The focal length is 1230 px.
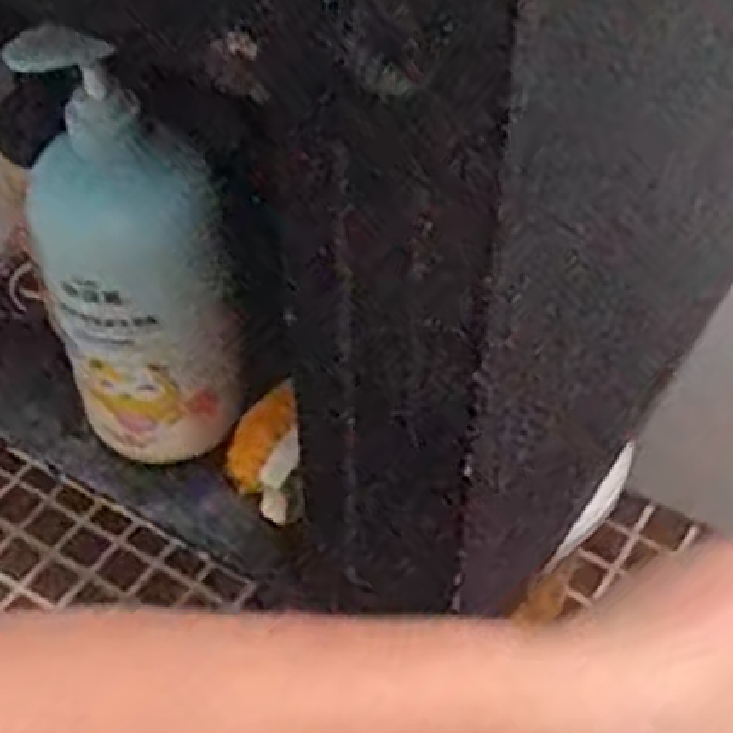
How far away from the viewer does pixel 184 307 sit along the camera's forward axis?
2.029 feet

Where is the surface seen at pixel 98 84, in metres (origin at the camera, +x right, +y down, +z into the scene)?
(-0.122, -0.126, 0.565)

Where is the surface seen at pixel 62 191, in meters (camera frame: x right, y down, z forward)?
(-0.150, -0.085, 0.610)

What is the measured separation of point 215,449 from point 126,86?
0.221m

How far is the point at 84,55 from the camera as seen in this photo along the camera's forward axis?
549 mm

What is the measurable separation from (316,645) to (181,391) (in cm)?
30.9

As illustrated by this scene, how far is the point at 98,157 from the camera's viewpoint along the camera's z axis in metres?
0.590

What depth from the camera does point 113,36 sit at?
21.44 inches

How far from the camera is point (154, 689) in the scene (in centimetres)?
35.2

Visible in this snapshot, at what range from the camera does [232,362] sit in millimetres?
646

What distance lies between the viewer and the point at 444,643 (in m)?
0.376

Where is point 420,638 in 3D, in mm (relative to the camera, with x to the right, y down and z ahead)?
(16, 84, 374)

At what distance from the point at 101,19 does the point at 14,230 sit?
0.209m

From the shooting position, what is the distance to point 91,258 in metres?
0.617

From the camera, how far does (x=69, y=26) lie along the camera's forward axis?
536 millimetres
